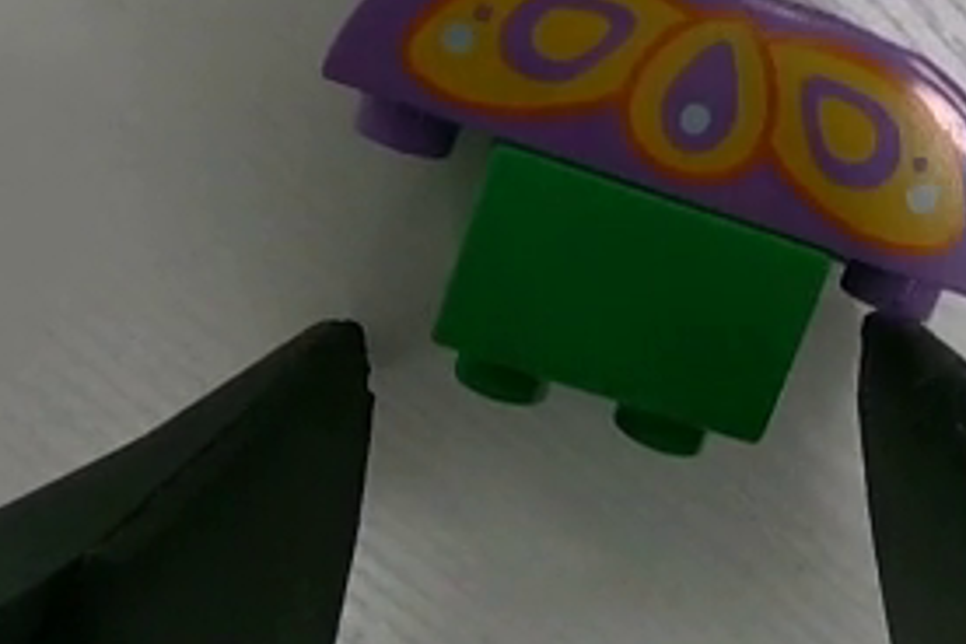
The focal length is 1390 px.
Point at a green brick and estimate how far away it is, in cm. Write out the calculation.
Location: (642, 299)
Edge pixels: (461, 257), (790, 366)
Size in pixels = √((790 − 461)² + (366 − 257)²) = 347 px
Real size ≈ 3.4 cm
Depth = focal length × real size ÷ size in pixels = 1390 × 3.4 ÷ 347 = 13.6 cm
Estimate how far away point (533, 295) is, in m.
0.13
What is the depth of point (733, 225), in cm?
13.2
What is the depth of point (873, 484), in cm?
13.7
